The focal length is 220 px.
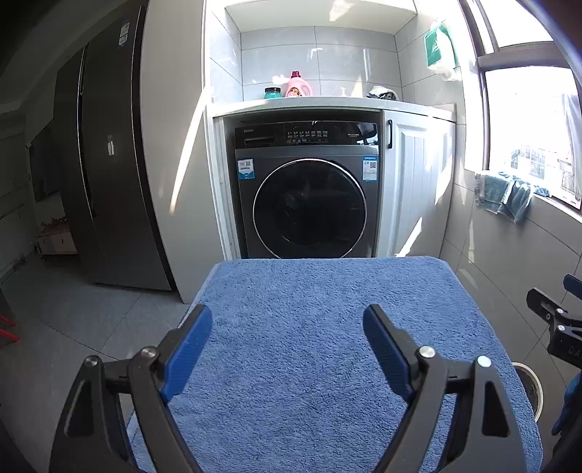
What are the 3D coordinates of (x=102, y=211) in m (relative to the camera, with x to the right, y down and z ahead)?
(-1.095, -0.196, 0.970)

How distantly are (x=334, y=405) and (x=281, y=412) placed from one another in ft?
0.219

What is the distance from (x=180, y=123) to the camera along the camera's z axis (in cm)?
71.8

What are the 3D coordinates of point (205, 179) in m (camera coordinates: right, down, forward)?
(-0.330, -0.261, 0.826)

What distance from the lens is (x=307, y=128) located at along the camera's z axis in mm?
789

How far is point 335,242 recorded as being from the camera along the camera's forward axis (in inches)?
38.14

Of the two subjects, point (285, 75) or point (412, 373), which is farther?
point (285, 75)

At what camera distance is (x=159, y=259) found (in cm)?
107.5

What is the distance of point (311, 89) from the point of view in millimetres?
1219

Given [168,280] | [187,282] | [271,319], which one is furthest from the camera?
[168,280]

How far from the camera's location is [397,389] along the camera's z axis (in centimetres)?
6.4

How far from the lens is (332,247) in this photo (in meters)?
0.982

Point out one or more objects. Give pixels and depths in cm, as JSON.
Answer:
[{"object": "dark grey front-loading washing machine", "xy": [307, 196], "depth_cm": 88.8}, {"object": "pink detergent bottle", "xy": [297, 84], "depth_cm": 113.3}]

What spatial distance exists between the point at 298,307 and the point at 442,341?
26.8cm

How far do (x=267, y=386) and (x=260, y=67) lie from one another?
1.675 m

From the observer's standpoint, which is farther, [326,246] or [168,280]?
[168,280]

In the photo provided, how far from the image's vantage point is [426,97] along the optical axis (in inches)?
35.37

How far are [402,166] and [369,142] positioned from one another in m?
0.196
